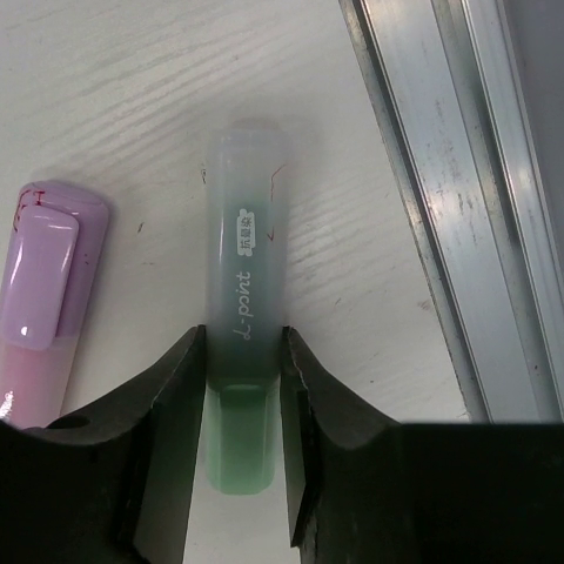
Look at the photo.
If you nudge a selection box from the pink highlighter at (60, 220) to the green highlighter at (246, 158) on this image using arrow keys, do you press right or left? right
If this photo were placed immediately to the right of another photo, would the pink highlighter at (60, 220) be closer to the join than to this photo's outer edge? yes
